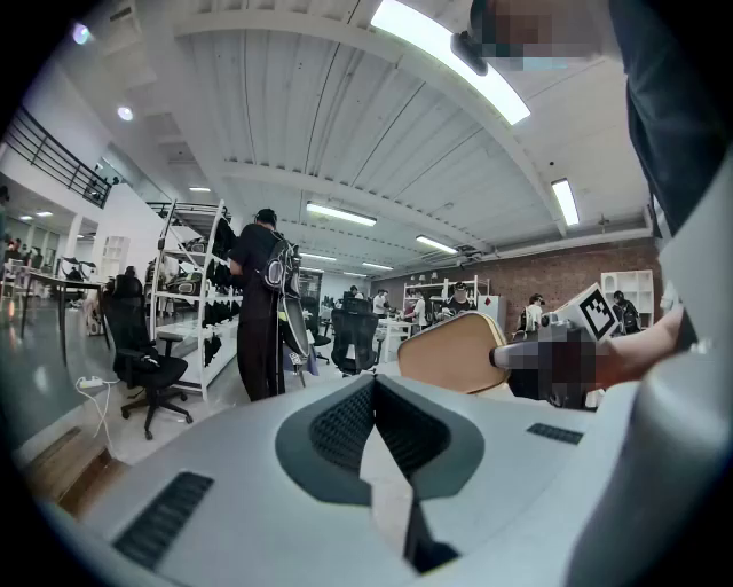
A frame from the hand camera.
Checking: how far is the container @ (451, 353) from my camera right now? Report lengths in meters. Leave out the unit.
0.24
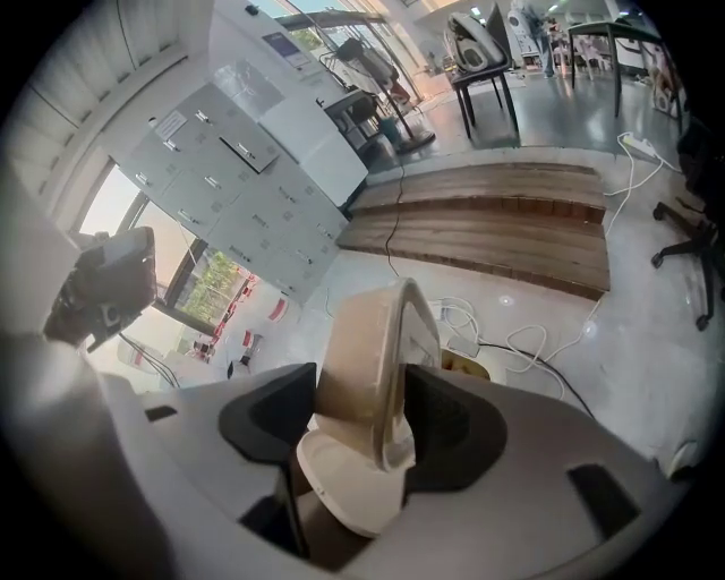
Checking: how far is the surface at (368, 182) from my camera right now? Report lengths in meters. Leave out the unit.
1.58
